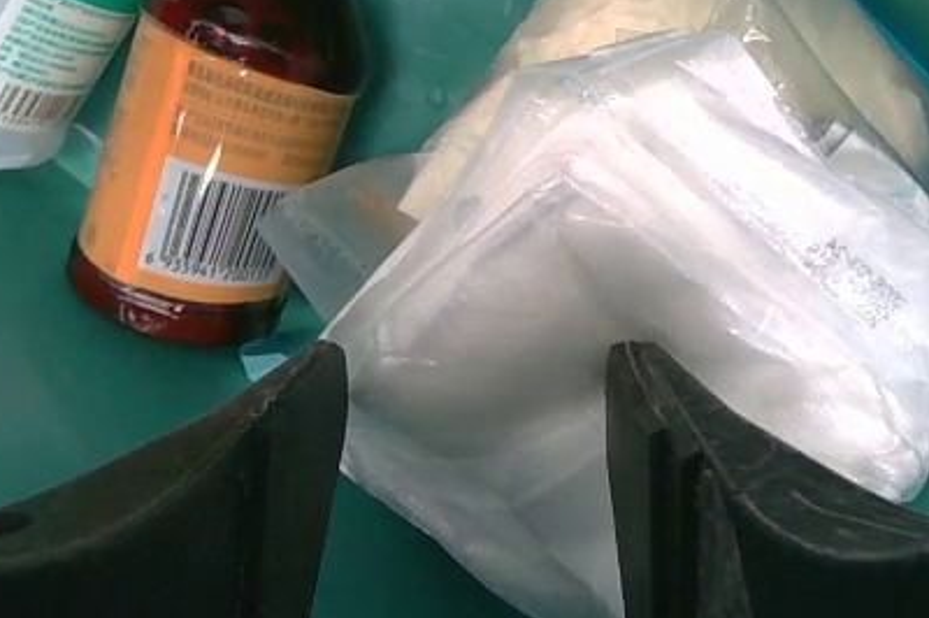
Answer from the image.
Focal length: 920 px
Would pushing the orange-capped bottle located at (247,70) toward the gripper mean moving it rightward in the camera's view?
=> yes
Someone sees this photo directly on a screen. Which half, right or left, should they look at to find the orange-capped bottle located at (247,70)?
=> left
